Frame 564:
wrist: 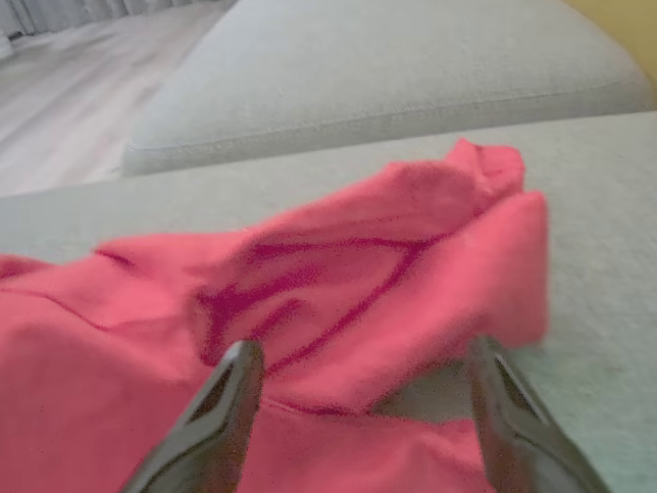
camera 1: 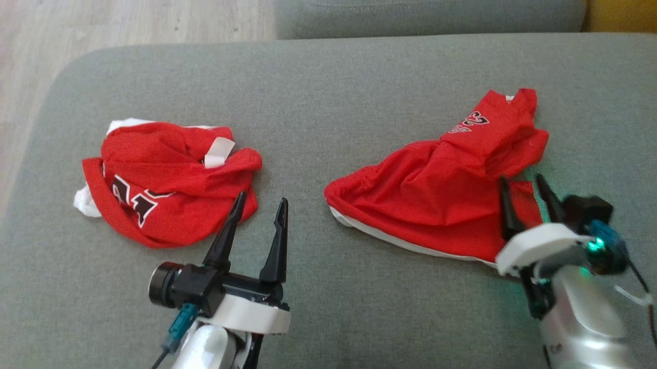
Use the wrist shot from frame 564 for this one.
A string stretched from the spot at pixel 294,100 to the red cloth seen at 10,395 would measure 43.9 cm.
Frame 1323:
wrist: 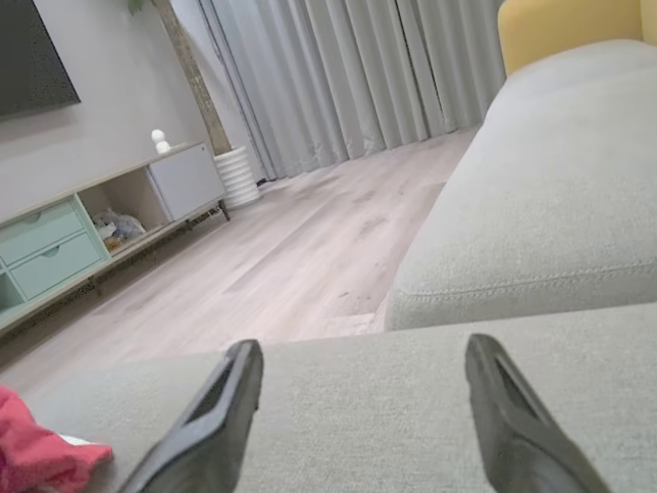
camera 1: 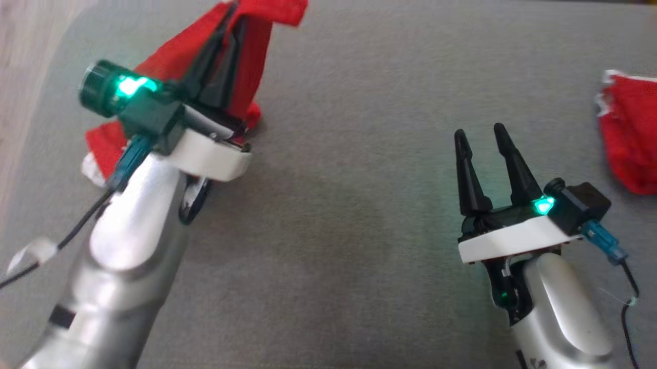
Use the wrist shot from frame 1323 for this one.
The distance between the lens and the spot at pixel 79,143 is 283.7 cm.
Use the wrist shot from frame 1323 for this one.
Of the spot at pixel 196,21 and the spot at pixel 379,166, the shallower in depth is the spot at pixel 379,166.
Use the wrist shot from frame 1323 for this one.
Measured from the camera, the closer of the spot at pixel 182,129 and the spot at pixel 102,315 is the spot at pixel 102,315.
